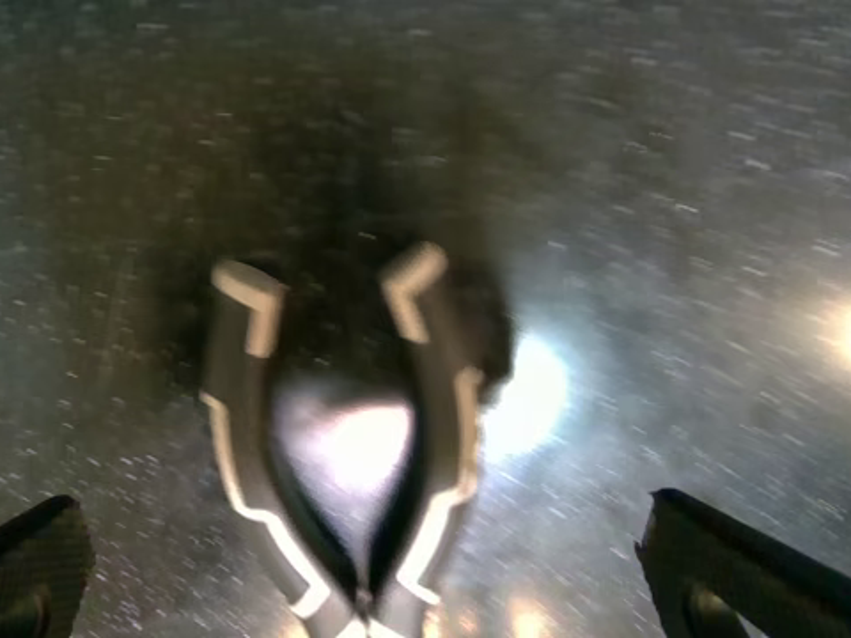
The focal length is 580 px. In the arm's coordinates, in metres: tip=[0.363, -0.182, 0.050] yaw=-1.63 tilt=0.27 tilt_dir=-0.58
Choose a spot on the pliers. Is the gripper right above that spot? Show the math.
Pliers: pixel (341, 612)
Where the gripper would land: (341, 436)
Offset right in the image ≈ -0.001 m
Offset up in the image ≈ -0.033 m
Image right, in the arm's axes = (cos(yaw), sin(yaw)) = (cos(-1.63), sin(-1.63)) = (-0.059, -0.998)
Image up, in the arm's axes = (-sin(yaw), cos(yaw)) = (0.998, -0.059)
Move = offset right · image right + offset up · image up = -0.001 · (-0.059, -0.998) + (-0.033) · (0.998, -0.059) = (-0.033, 0.003) m
Goal = tip + move = (0.363, -0.182) + (-0.033, 0.003) = (0.330, -0.179) m
Distance to move = √((-0.033)² + 0.003²) = 0.033 m
Lined up (within 0.02 m)? 0.033 ≥ 0.02, so no
